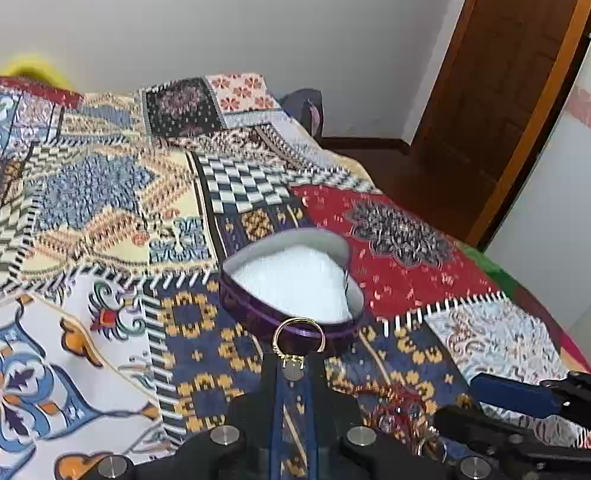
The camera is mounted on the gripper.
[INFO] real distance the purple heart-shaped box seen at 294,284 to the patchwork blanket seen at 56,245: 19.6 centimetres.
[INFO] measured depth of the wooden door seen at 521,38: 136.4 centimetres.
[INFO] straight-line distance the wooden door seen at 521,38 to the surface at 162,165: 186.9 centimetres.
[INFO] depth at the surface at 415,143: 213.5 centimetres.
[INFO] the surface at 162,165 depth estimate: 36.0 centimetres.
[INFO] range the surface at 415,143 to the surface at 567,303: 146.2 centimetres.
